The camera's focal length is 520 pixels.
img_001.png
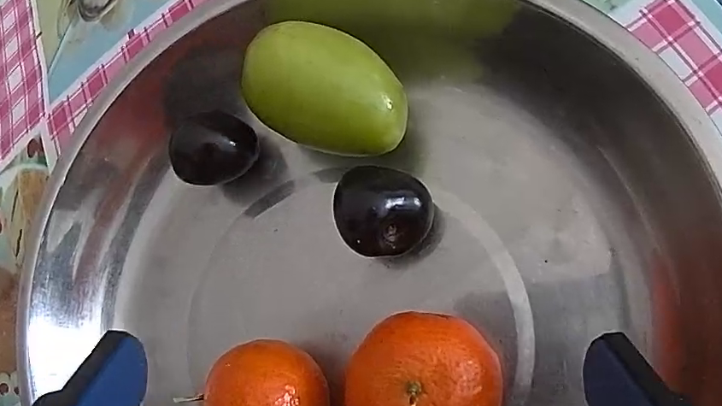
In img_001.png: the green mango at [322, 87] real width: 3.5 centimeters
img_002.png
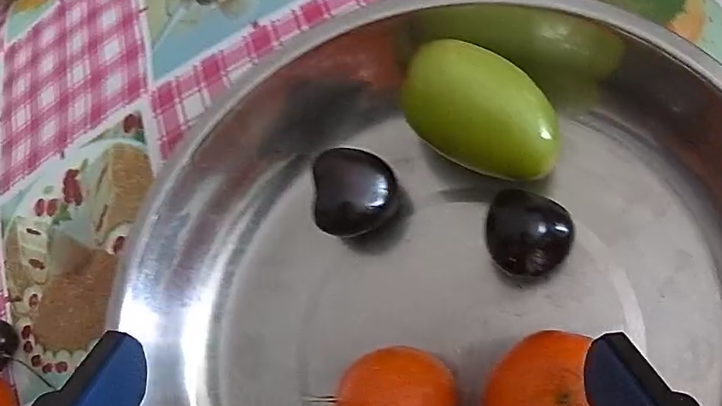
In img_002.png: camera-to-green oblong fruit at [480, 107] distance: 14.8 centimeters
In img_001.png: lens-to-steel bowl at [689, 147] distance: 10.8 centimeters
